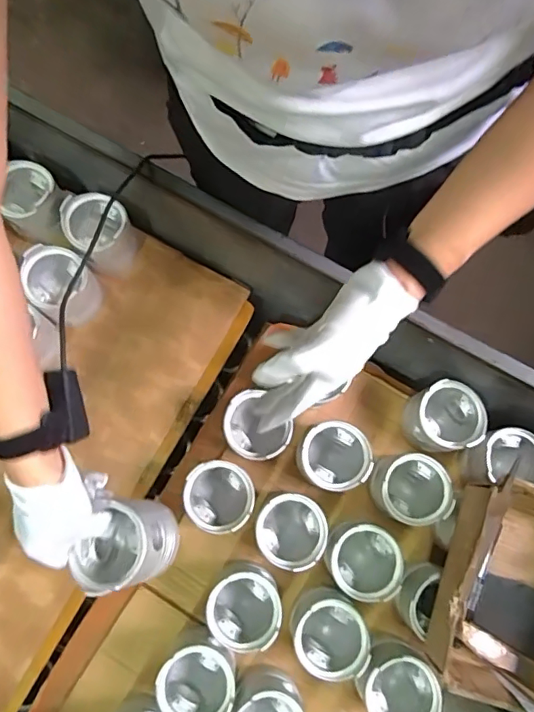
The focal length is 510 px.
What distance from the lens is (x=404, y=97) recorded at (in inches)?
13.59

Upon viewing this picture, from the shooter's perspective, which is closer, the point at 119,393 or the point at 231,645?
the point at 231,645

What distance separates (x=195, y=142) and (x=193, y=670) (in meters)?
0.617

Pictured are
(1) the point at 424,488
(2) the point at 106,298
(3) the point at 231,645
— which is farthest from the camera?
(2) the point at 106,298

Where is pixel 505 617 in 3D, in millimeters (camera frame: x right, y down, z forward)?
(262, 288, 563)

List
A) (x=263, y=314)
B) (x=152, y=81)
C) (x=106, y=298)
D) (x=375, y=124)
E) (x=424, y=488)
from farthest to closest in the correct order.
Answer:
(x=152, y=81) > (x=263, y=314) > (x=106, y=298) > (x=424, y=488) > (x=375, y=124)

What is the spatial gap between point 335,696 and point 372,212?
26.05 inches

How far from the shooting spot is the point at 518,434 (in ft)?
2.073

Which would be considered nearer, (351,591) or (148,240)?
(351,591)

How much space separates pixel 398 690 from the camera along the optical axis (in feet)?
1.993

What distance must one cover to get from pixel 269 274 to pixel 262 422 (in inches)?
10.72

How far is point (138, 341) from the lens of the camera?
736 millimetres

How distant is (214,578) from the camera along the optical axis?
0.663m

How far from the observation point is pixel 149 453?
695mm

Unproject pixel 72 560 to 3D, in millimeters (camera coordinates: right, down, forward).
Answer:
(-189, 199, 495)

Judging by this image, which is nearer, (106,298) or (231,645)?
(231,645)

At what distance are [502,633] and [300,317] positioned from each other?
464mm

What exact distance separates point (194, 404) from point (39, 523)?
0.305m

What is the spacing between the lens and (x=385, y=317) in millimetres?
417

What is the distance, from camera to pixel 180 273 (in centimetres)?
75.6

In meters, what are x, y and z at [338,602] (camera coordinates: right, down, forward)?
(0.083, 0.286, 0.591)

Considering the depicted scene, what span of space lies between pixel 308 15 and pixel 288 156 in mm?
207

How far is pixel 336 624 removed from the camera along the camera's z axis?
24.54 inches
